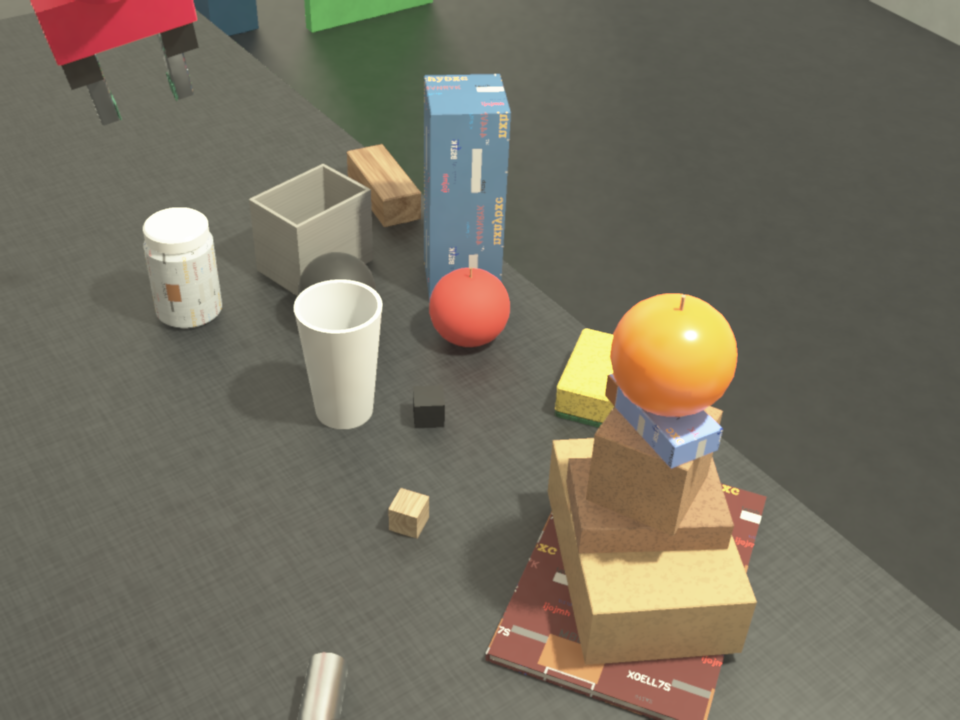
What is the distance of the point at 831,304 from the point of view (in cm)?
264.9

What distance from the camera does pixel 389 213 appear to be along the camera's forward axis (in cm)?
117.8

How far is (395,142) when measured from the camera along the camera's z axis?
3160 millimetres

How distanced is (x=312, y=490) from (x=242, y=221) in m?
0.398

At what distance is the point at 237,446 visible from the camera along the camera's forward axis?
3.065 feet

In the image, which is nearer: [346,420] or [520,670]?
[520,670]

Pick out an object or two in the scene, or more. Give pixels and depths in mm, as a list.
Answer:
- jar (182, 267): 999 mm
- bin (315, 235): 1061 mm

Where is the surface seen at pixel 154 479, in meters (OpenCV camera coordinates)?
(-0.258, 0.095, 0.903)

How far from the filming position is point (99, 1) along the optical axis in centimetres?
72.4

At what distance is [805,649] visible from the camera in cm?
79.9

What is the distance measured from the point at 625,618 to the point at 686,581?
0.164ft

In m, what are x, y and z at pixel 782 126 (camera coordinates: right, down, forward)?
(0.879, -0.679, 3.305)

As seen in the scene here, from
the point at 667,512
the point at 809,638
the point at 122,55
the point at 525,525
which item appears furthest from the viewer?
the point at 122,55

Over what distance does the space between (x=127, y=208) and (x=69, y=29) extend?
1.530 feet

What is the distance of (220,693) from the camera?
0.756m

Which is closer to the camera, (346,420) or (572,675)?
(572,675)

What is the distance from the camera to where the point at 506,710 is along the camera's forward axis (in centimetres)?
75.4

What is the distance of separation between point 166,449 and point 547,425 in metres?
0.316
